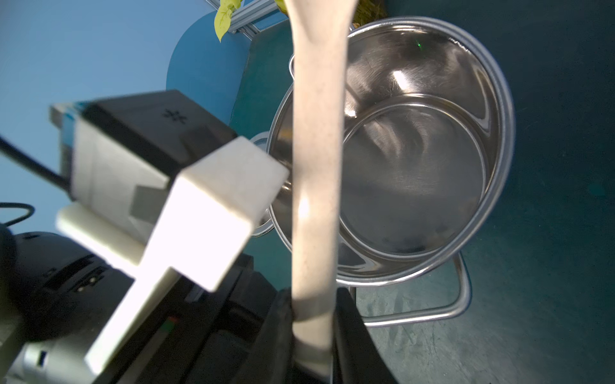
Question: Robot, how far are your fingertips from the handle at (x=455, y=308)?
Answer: 115 millimeters.

